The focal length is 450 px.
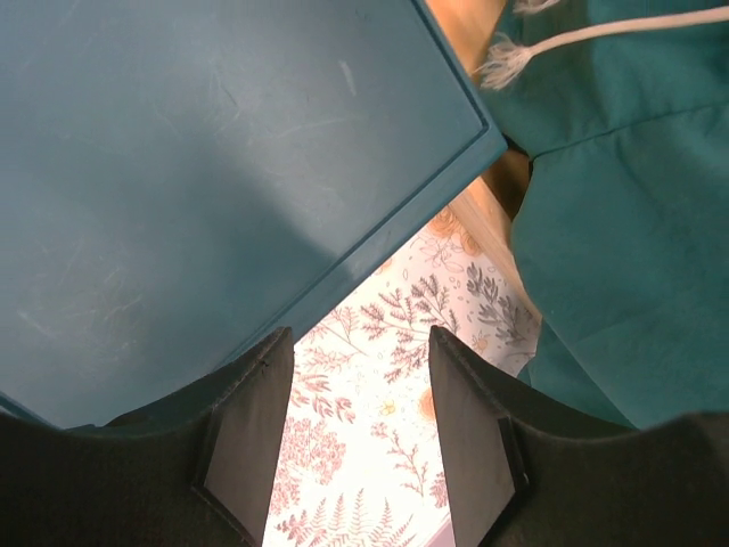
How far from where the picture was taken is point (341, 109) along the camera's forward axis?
17.7cm

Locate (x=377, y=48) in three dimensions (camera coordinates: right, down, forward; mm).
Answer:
(5, -91, 176)

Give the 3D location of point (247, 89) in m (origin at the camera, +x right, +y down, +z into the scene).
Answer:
(-0.043, -0.070, 0.164)

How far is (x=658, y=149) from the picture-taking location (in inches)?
8.60

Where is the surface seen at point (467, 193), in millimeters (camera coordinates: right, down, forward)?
(76, -64, 333)

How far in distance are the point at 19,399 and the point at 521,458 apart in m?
0.18

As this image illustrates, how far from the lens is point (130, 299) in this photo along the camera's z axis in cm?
16.9

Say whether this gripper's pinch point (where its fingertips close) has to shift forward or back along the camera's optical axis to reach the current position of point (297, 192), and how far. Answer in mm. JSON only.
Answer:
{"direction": "forward", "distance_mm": 31}

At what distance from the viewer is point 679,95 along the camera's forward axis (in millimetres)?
214

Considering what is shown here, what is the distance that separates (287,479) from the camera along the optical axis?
39.9 centimetres

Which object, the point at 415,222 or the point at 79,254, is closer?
the point at 79,254

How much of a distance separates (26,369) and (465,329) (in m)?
0.34

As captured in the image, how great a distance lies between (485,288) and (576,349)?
0.14 metres

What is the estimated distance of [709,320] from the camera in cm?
21.8

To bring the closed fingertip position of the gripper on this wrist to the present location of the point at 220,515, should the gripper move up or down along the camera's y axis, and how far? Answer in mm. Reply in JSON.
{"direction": "down", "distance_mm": 21}

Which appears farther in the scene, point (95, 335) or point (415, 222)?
point (415, 222)

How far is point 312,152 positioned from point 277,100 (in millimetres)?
23

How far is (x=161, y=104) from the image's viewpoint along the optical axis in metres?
0.16

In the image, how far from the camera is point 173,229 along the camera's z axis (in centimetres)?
16.8

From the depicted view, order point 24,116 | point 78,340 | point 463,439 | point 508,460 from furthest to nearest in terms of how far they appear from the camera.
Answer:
point 78,340 → point 24,116 → point 463,439 → point 508,460

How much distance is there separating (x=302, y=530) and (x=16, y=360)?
33.8 cm

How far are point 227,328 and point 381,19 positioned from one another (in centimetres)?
13.7

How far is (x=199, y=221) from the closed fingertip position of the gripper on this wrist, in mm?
77

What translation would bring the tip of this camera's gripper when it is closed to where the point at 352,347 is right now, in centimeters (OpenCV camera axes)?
(-0.9, 4.0, 23.8)

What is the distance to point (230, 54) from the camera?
16.0 centimetres

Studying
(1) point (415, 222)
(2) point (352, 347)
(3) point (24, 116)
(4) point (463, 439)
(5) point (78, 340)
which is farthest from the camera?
(2) point (352, 347)

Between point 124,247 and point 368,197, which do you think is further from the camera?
point 368,197
